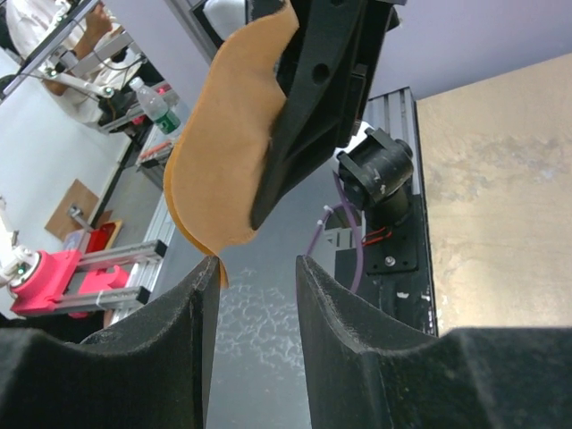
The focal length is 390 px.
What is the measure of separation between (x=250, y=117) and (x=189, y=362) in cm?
11.5

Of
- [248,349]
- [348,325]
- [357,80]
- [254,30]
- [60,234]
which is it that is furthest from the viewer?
[60,234]

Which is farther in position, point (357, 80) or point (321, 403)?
point (357, 80)

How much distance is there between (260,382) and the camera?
52.3 cm

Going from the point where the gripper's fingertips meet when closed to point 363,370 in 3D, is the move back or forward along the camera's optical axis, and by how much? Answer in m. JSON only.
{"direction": "back", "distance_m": 0.098}

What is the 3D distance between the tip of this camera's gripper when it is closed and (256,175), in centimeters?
5.2

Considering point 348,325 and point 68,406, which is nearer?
point 68,406

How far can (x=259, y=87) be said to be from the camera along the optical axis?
0.166 meters

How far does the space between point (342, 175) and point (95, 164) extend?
2.847 meters

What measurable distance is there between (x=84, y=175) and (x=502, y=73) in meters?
2.802

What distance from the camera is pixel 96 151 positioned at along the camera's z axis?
2912 millimetres

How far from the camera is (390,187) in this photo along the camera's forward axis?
0.484 meters

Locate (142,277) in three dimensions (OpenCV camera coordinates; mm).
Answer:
(-294, 129, 775)

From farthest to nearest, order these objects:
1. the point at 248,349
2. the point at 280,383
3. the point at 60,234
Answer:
the point at 60,234, the point at 248,349, the point at 280,383

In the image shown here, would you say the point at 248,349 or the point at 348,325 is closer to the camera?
the point at 348,325

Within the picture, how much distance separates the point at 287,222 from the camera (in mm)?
684

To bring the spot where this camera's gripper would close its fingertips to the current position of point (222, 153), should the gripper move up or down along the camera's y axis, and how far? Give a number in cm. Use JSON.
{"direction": "up", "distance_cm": 4.3}

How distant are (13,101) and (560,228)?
2.919 metres

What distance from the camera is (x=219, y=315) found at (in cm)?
62.4

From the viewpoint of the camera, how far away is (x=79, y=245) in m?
2.494

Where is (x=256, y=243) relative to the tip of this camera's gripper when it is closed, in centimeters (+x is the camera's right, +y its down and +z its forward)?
(-4.1, 3.4, 53.6)

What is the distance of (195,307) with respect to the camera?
3.65 inches

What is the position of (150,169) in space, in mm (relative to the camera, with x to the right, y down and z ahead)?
(-435, -145, 1220)

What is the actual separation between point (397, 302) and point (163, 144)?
2.986ft

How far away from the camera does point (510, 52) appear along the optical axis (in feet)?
2.181

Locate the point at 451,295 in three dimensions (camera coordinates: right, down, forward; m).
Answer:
(0.201, 0.099, 0.483)

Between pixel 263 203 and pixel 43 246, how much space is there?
2717 mm
